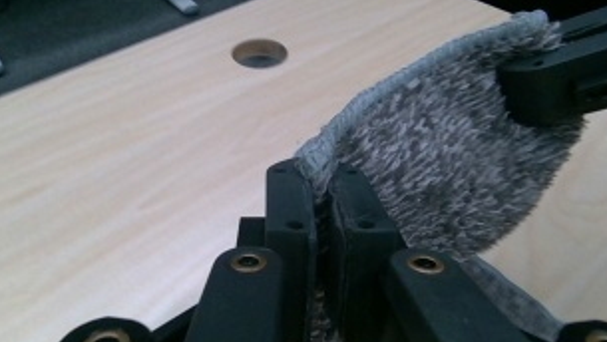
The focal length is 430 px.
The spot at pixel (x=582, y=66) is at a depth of 5.3 inches.
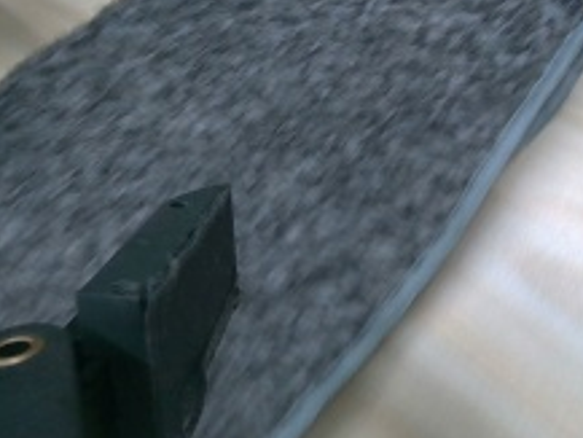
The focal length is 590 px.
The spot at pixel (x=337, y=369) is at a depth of 5.6 inches.
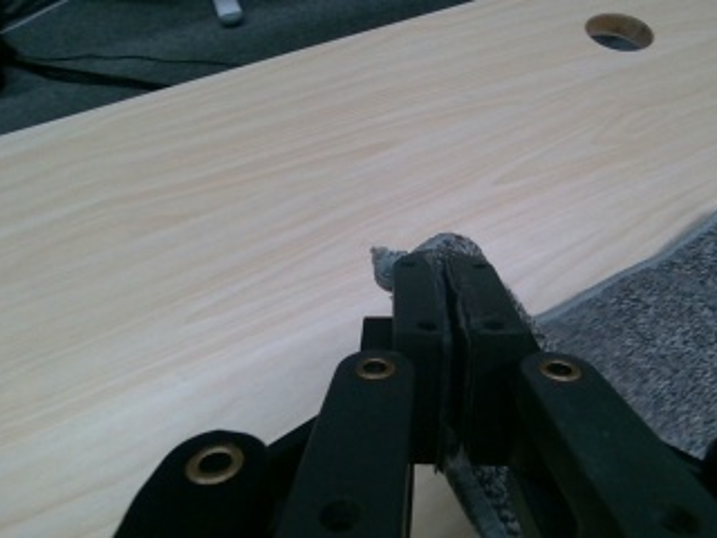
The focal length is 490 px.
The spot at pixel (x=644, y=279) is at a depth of 9.1 inches.
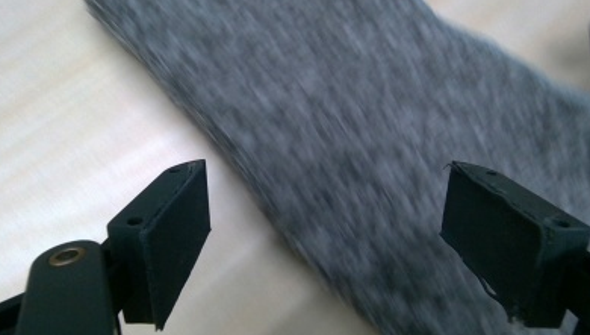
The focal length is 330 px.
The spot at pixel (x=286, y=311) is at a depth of 4.7 inches.
